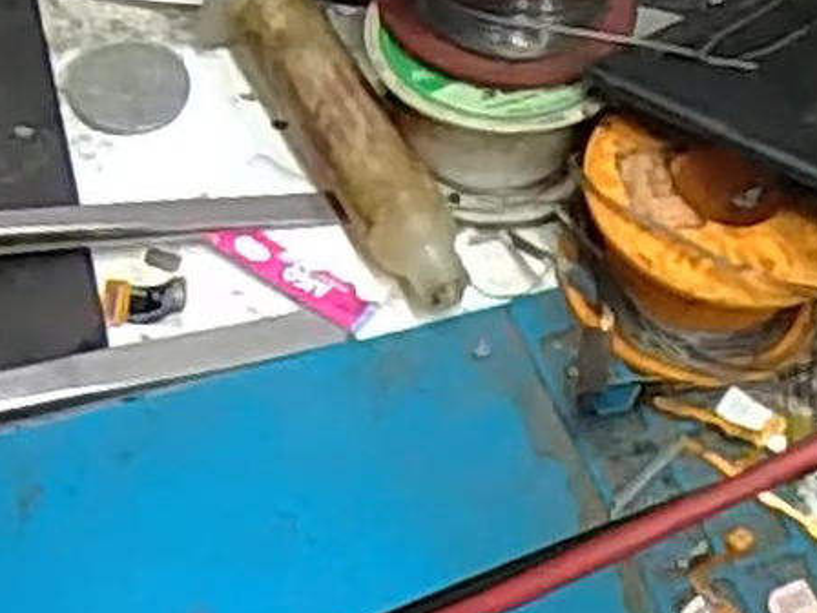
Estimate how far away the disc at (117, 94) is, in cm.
30.5
